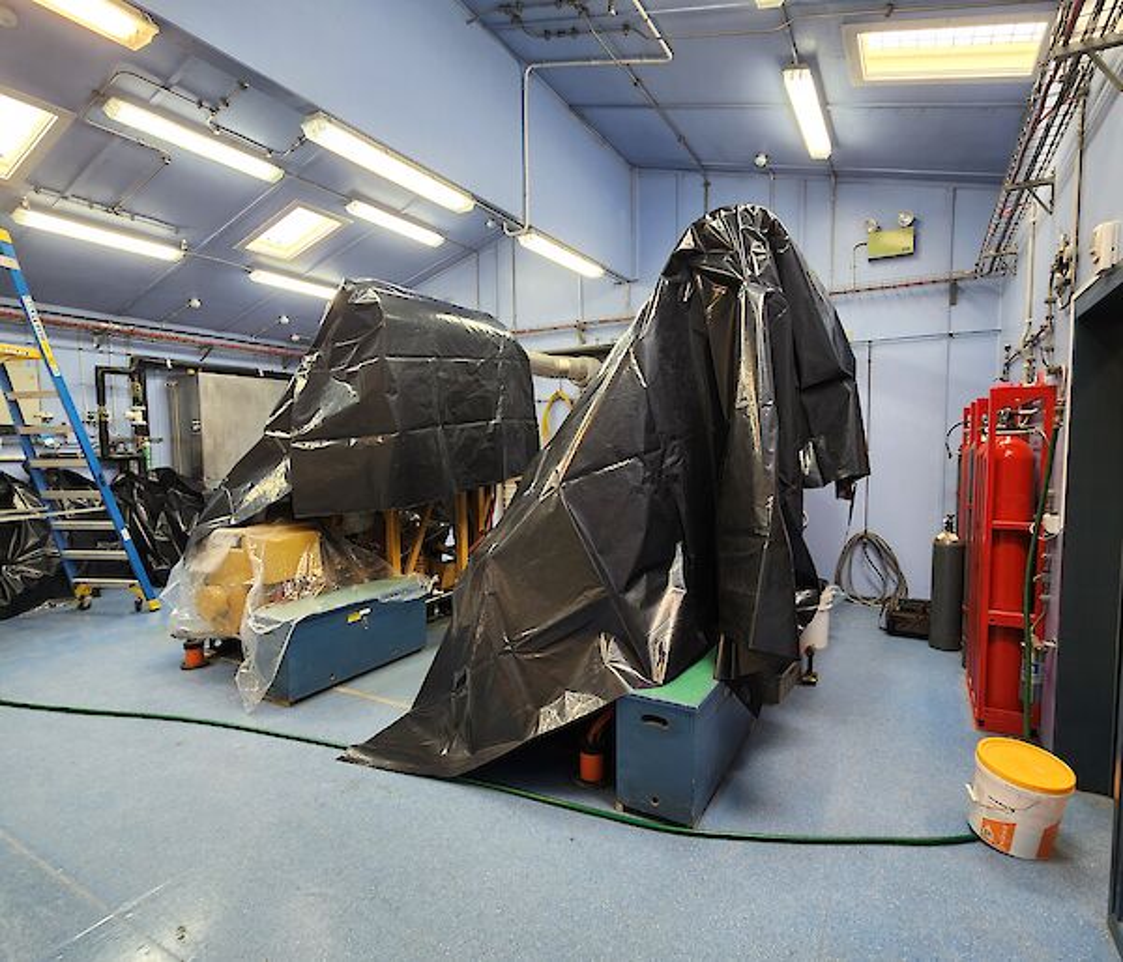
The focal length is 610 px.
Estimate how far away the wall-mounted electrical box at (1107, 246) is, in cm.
209.6
